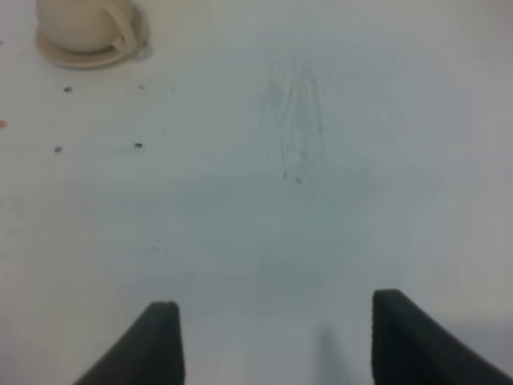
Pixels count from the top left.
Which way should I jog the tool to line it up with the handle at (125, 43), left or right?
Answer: Left.
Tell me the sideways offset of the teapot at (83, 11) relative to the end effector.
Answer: 14.0 cm to the left.
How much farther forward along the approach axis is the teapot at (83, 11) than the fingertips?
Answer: 40.0 cm.
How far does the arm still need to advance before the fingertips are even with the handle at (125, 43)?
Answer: 41.8 cm.
